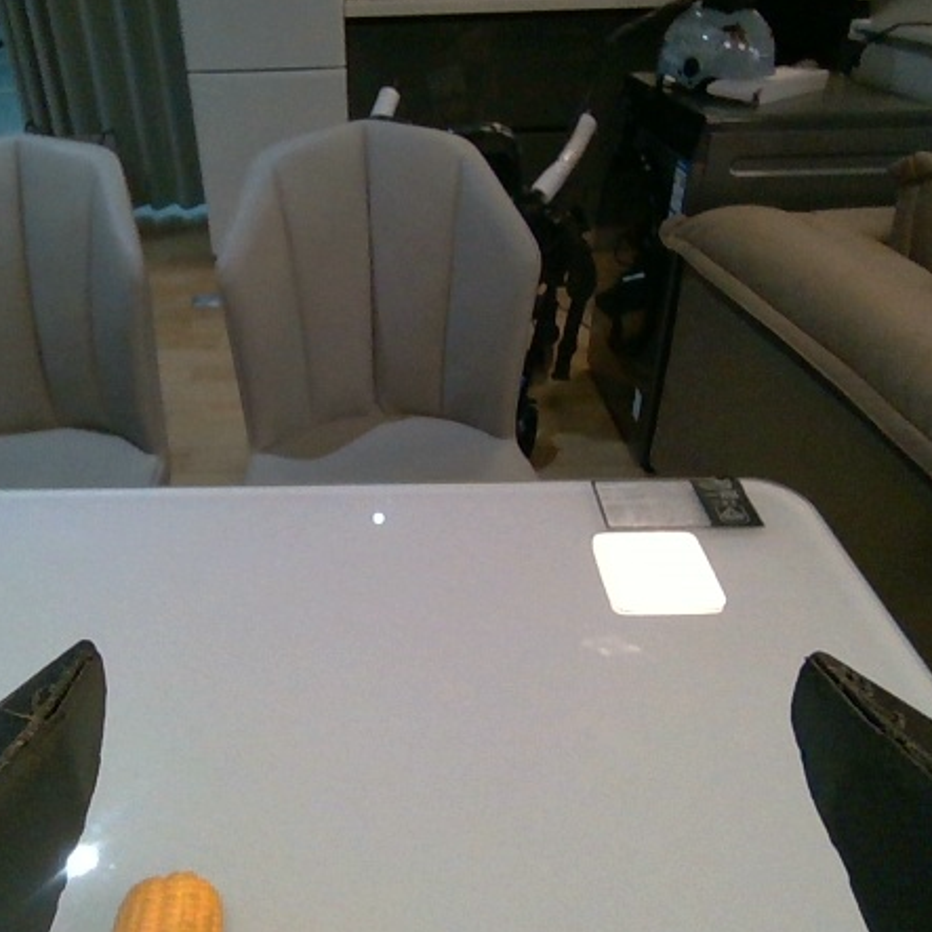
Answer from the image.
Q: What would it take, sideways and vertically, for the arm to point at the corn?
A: 102 mm left / 286 mm down
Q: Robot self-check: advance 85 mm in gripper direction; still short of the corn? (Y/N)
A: Y
